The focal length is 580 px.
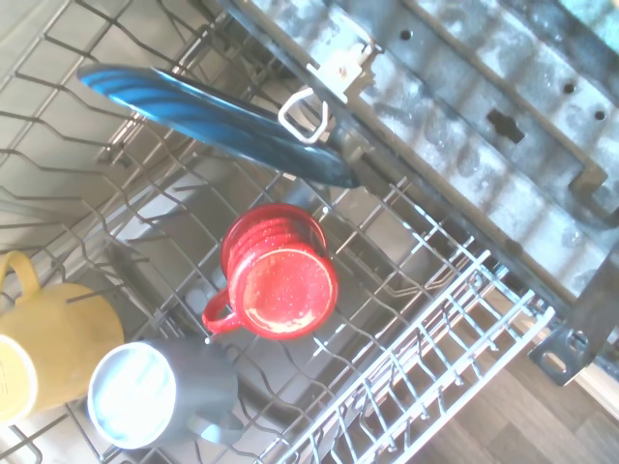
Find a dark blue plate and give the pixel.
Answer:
[218,120]

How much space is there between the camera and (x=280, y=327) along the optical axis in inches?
16.28

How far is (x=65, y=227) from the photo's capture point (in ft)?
1.854

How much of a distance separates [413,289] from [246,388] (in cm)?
17.9

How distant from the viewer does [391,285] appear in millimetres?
517

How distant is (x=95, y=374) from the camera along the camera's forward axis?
447mm

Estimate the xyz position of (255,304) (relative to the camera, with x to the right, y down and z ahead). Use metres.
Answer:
(-0.044, 0.049, 0.409)

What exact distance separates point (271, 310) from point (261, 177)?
174mm

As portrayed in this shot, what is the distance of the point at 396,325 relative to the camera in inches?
20.27

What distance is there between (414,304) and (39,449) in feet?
1.267

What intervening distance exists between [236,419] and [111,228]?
22.1cm

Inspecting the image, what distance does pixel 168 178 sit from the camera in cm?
55.4

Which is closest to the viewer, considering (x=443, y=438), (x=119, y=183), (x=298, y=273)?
(x=298, y=273)

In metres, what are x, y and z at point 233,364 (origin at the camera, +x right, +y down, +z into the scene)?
(-0.073, 0.113, 0.506)

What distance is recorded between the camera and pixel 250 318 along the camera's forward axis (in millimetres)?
409

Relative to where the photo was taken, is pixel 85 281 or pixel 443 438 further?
pixel 443 438

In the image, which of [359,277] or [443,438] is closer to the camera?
[359,277]

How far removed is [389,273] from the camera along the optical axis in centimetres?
51.9
